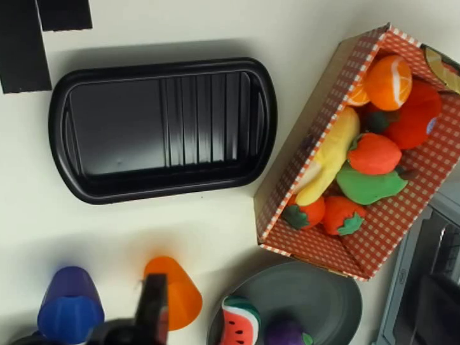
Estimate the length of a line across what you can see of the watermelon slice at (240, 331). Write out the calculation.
Real span ≈ 5.1 cm
Opposite edges: (223, 329), (258, 333)
Span in the image = sqrt((258 - 223)^2 + (333 - 329)^2) = 35 px
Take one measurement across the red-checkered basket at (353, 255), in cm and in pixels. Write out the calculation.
Real span ≈ 18.7 cm
Opposite edges: (298, 119), (431, 198)
Span in the image = sqrt((431 - 298)^2 + (198 - 119)^2) = 155 px
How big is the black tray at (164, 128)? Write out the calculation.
Real span ≈ 25.4 cm
Opposite edges: (50, 140), (276, 122)
Span in the image = sqrt((276 - 50)^2 + (140 - 122)^2) = 227 px
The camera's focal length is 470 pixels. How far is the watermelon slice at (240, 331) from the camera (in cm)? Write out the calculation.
Depth = focal length * real span / span in the image = 470 * 5.1 / 35 = 68.5 cm
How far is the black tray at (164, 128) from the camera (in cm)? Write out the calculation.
Depth = focal length * real span / span in the image = 470 * 25.4 / 227 = 52.6 cm
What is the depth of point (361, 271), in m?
0.619
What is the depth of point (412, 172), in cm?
55.6
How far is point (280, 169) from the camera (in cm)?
56.8
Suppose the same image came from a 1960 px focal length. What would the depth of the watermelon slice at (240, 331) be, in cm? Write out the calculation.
Depth = focal length * real span / span in the image = 1960 * 5.1 / 35 = 285.6 cm
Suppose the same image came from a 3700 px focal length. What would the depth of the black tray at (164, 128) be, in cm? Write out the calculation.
Depth = focal length * real span / span in the image = 3700 * 25.4 / 227 = 414.0 cm
